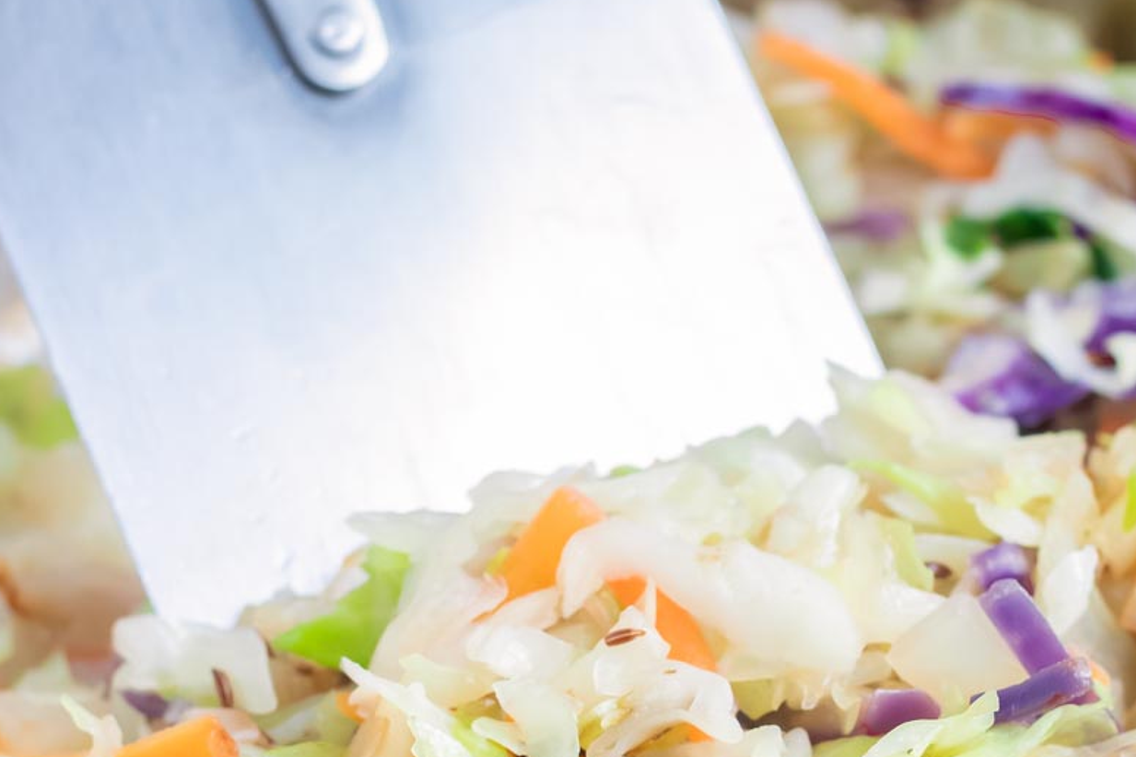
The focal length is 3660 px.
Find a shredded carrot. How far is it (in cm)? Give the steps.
Position in the image: (880, 109)
Opposite edges: (764, 31), (988, 175)
Apparent span = √((988 − 764)² + (175 − 31)²) = 266 px
Physical span ≈ 4.0 cm
Depth = focal length × physical span ÷ apparent span = 3660 × 4.0 ÷ 266 = 55.0 cm
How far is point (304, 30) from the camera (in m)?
0.488
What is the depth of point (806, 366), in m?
0.485
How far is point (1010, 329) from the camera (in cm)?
53.3
